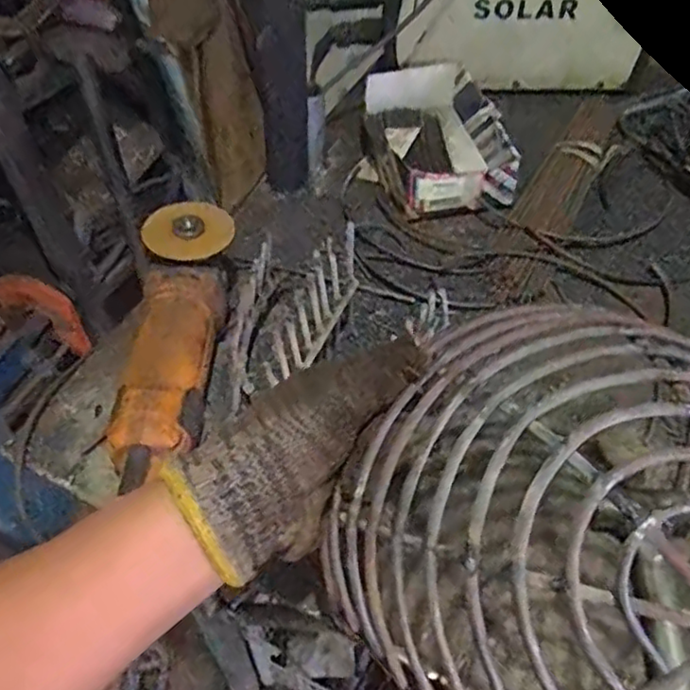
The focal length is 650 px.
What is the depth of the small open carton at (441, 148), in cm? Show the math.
Endpoints: (366, 152), (520, 153)
Actual size ≈ 18.9 cm
Apparent size = √((520 - 366)² + (153 - 152)²) = 154 px
Distance = focal length × actual size / apparent size = 650 × 18.9 / 154 = 79.8 cm
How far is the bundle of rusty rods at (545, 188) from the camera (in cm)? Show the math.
Endpoints: (597, 97), (499, 304)
Actual size ≈ 26.4 cm
Apparent size = √((597 - 499)² + (304 - 97)²) = 229 px
Distance = focal length × actual size / apparent size = 650 × 26.4 / 229 = 74.9 cm
